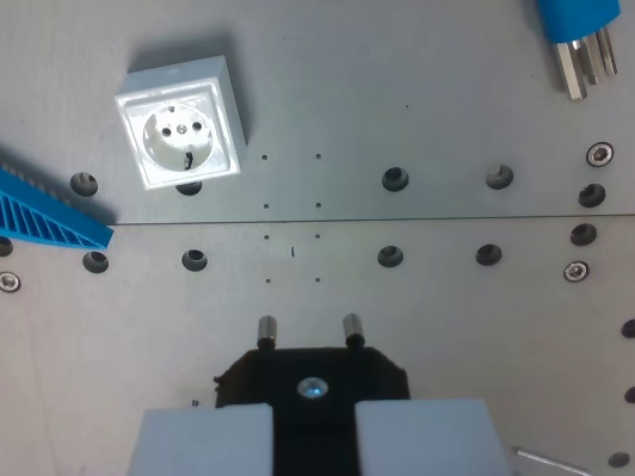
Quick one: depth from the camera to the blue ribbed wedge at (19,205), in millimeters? 459 mm.
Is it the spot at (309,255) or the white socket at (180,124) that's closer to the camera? The white socket at (180,124).
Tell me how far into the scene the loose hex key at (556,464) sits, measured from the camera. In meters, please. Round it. 0.63 m.
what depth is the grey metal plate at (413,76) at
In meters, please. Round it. 0.46 m.
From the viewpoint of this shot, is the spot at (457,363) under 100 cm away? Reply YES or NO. YES.
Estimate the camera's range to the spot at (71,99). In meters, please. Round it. 0.46 m.
